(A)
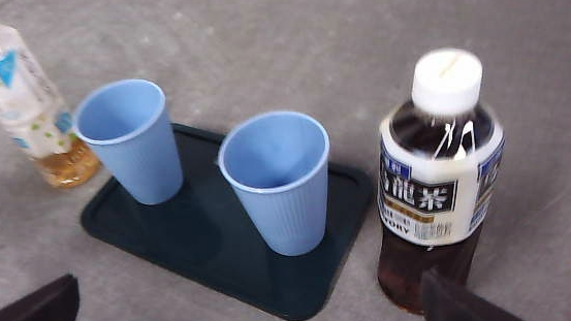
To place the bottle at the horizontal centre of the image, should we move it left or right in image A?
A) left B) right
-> A)
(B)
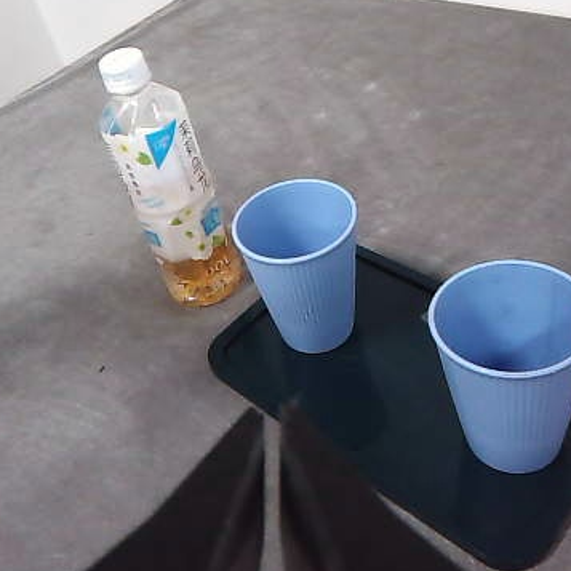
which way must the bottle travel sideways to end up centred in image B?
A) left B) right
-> B)
